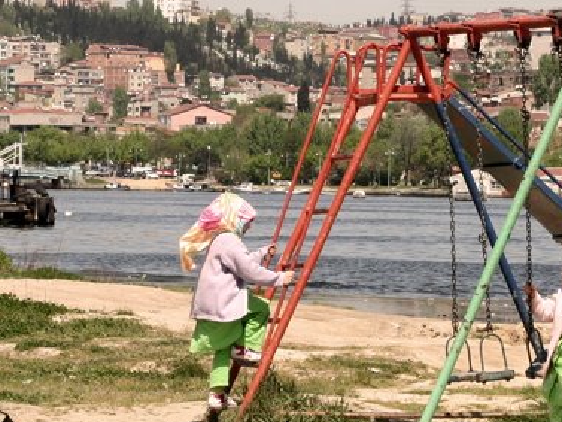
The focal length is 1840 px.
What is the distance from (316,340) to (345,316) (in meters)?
8.87

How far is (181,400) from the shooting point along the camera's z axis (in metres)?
16.3

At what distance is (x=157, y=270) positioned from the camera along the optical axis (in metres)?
50.9

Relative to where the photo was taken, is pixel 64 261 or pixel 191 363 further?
pixel 64 261

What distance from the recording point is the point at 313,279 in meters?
49.2

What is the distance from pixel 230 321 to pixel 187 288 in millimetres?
26567

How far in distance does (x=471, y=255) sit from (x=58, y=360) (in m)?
50.7

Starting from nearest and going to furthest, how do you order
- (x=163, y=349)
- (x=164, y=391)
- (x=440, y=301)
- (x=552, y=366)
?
(x=552, y=366) < (x=164, y=391) < (x=163, y=349) < (x=440, y=301)

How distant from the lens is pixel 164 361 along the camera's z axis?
1904cm

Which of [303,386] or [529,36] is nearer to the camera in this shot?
[529,36]

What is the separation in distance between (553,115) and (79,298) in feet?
55.3

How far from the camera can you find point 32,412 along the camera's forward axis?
14899 millimetres

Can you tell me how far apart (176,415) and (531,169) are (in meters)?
4.18

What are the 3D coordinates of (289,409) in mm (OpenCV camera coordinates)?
(68, 1509, 14040)

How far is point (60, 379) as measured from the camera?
17.3 m

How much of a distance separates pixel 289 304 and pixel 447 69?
2.31 meters

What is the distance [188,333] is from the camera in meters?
23.0

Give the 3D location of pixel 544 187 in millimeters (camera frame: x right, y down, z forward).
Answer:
(2071, -187, 14565)

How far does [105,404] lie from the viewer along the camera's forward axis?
15.7 m

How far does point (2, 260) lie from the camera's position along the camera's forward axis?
36.9 m

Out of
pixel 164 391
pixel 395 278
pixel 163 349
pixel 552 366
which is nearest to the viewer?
pixel 552 366

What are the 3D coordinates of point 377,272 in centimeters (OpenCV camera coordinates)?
(285, 180, 5433)

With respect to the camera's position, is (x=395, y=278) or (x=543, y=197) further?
(x=395, y=278)
